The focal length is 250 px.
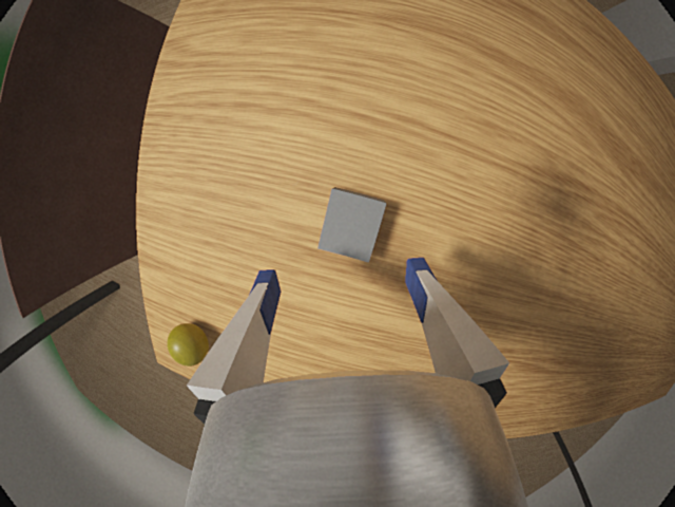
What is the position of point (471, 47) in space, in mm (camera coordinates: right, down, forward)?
(96, -148, 121)

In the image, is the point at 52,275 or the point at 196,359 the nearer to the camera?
the point at 196,359

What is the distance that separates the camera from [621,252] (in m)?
0.146

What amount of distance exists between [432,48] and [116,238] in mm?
652

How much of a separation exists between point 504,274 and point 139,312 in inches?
79.26

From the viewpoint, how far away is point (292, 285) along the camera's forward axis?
19.5cm

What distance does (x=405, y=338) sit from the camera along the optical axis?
0.199 meters

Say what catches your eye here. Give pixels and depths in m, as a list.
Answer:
- block [351,224]: 0.156 m
- ball [188,344]: 0.190 m

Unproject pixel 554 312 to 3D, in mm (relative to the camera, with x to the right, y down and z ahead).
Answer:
(207, 56, 176)

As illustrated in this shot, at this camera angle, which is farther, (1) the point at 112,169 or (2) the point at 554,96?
(1) the point at 112,169

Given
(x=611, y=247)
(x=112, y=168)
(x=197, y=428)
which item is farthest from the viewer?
(x=197, y=428)

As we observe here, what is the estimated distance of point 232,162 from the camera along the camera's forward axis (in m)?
0.169

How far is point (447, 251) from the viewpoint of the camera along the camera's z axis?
6.78 inches

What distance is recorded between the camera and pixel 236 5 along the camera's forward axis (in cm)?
12.5

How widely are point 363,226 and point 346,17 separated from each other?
0.506 feet

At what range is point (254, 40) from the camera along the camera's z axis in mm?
137

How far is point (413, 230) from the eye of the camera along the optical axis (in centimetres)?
17.1

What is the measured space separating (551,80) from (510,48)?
0.042 m
